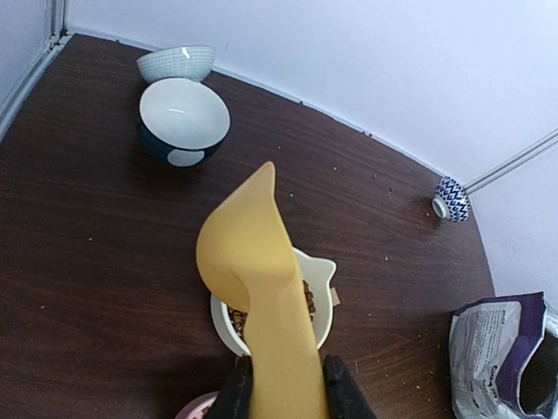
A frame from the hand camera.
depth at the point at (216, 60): 0.466 m
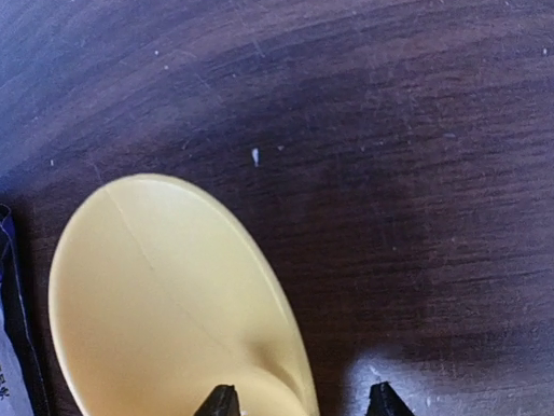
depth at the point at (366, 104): 0.101 m
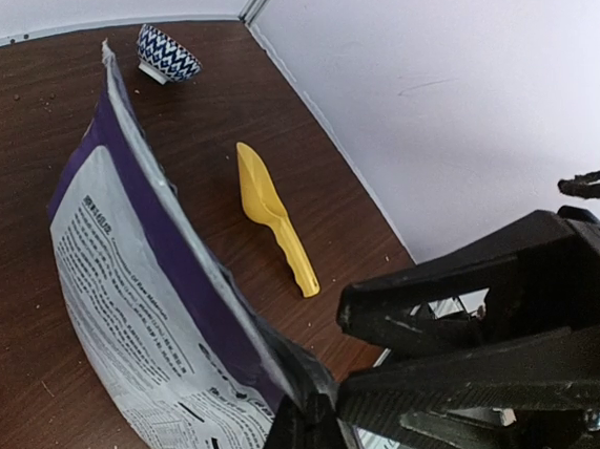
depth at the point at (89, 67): 0.431 m
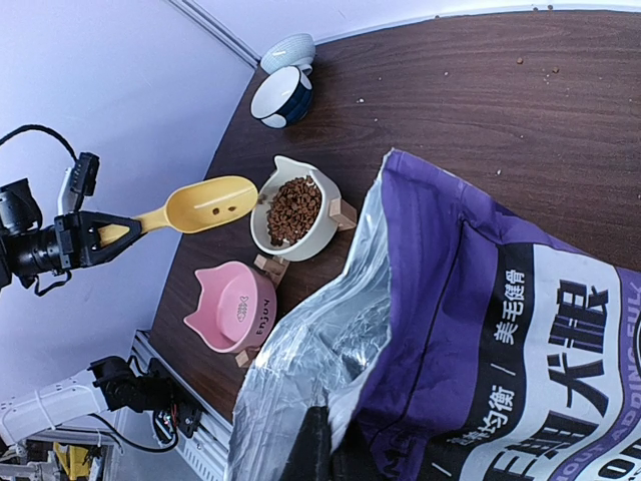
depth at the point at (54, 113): 0.476 m
